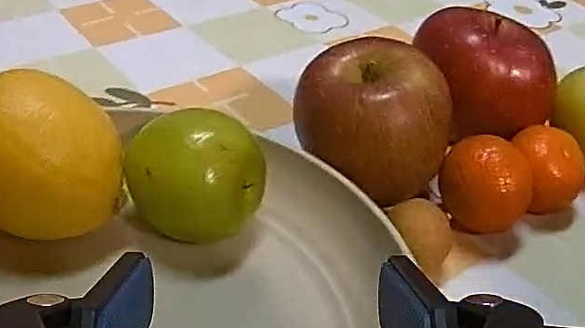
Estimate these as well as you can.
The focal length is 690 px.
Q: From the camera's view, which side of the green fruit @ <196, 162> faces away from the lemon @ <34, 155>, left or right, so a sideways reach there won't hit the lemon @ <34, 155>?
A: Right.
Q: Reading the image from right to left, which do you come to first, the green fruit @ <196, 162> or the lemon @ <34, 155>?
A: The green fruit.
